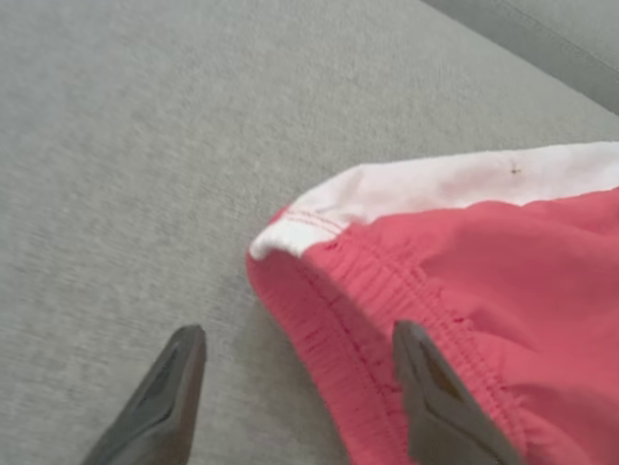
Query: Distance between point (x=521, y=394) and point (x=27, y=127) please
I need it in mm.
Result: 178
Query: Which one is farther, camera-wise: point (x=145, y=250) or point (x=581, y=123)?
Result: point (x=581, y=123)
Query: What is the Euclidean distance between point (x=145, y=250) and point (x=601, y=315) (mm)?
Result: 175
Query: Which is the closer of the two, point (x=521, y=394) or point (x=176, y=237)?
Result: point (x=521, y=394)
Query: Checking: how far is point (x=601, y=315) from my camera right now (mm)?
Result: 188
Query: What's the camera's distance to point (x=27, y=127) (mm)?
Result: 166
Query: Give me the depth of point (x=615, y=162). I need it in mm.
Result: 268
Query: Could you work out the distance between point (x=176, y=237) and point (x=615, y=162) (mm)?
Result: 239
